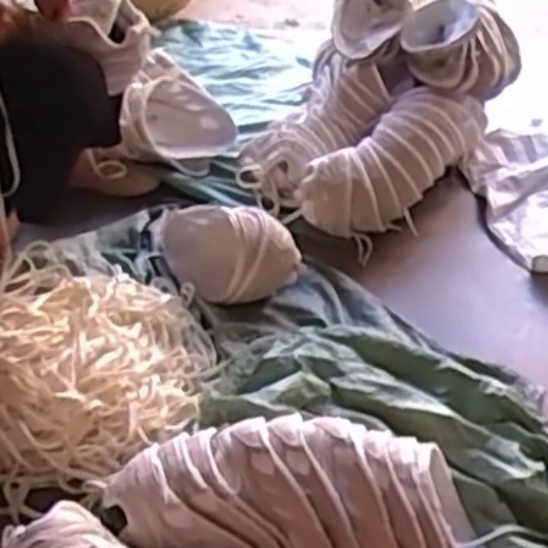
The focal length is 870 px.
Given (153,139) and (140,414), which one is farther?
(153,139)

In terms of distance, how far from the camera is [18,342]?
1.15 metres

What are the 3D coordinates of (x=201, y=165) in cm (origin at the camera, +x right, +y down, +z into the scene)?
(-14.3, -21.5, 172.3)

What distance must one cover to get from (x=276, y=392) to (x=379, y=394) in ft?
0.47

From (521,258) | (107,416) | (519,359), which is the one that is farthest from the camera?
(521,258)

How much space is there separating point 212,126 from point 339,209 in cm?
38.0

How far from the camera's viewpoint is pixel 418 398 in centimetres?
119.9

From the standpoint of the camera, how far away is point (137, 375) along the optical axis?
123.6 centimetres

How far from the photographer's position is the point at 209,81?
80.60 inches

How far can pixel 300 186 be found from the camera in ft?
5.01

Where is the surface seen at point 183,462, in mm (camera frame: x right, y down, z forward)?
(-102, 214, 1047)

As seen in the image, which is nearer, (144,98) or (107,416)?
(107,416)

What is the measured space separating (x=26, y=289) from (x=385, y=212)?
63.1cm

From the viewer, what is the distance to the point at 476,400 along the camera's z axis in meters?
1.24

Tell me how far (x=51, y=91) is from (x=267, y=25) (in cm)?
114.9

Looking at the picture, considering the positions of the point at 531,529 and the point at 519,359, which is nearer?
the point at 531,529

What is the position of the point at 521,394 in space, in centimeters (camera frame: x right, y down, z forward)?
(36.3, 17.6, 127.8)

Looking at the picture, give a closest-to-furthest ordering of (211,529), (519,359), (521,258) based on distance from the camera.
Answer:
1. (211,529)
2. (519,359)
3. (521,258)

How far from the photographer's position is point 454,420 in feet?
3.86

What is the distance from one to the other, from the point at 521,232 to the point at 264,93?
73.0 cm

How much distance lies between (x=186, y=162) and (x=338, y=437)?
2.690ft

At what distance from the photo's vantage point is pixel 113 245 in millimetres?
1534

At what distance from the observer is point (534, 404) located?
128.3 centimetres
